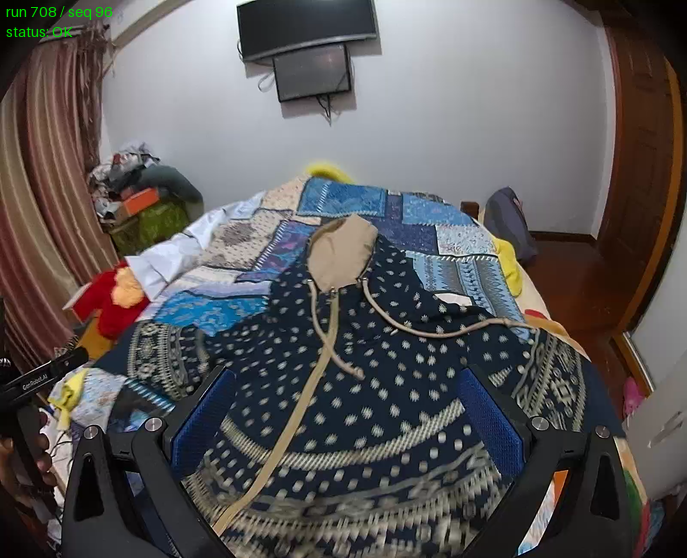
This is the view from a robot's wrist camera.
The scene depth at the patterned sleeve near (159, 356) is 15in.
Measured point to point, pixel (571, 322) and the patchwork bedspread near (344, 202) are 48in apart.
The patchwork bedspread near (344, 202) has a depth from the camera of 30in.
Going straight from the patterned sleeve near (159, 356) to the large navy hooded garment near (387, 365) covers 15in.
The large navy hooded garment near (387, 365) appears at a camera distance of 12in.
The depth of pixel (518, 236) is 49in.
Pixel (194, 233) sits 30in from the camera.
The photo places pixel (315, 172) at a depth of 58in.
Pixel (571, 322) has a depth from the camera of 37in.
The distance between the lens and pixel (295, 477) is 8in.
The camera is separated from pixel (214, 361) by 15in.
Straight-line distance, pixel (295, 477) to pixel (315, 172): 61in.
